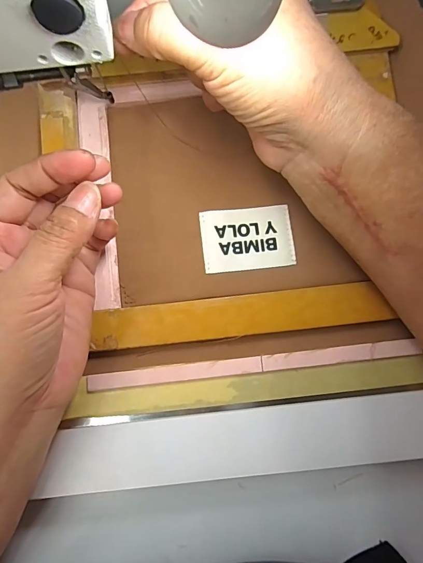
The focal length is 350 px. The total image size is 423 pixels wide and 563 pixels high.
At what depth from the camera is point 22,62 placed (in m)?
0.156

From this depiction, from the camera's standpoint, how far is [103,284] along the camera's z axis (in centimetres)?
22.4

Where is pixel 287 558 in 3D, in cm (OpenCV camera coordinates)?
(4.9, 17.7, 22.6)

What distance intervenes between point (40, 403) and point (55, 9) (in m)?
0.168

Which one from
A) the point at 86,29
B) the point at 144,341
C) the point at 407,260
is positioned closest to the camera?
the point at 86,29

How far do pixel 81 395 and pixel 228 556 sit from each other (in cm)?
14.1

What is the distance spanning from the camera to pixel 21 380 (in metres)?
0.154

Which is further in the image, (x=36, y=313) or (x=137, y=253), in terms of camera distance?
(x=137, y=253)

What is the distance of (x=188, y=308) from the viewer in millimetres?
221

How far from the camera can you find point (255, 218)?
0.765 ft

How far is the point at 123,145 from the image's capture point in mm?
238

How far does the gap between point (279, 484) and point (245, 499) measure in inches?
0.97

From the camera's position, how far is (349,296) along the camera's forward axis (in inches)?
8.68

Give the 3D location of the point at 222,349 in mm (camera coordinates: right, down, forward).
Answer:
(7, 43, 222)

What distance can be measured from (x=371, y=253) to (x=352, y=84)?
79 mm

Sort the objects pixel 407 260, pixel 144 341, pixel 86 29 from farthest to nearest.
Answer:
pixel 144 341 > pixel 407 260 > pixel 86 29

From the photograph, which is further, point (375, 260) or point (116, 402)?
point (116, 402)

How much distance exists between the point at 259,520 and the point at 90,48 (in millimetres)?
284

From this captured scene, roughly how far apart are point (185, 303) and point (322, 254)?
9.3cm

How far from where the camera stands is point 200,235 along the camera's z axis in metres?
0.230

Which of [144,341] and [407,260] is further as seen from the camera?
[144,341]

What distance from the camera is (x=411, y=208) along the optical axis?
15.4cm

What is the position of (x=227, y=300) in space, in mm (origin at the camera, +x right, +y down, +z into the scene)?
(10, 12, 220)
